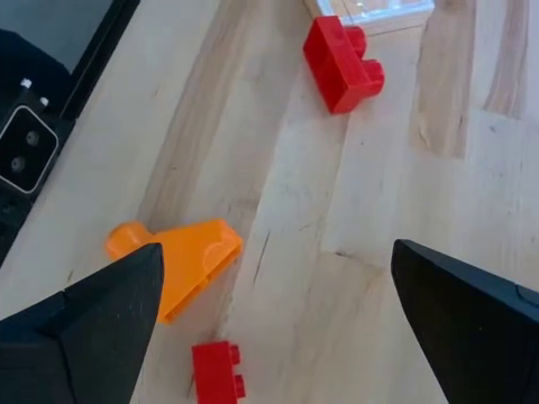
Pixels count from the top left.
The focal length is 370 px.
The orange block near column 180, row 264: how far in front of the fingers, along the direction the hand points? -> 0.077 meters.
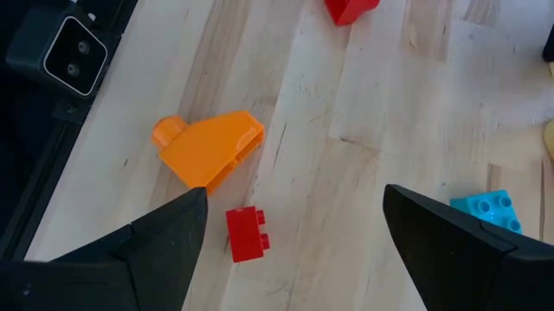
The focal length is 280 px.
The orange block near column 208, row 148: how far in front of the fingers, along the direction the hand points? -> 0.080 meters.
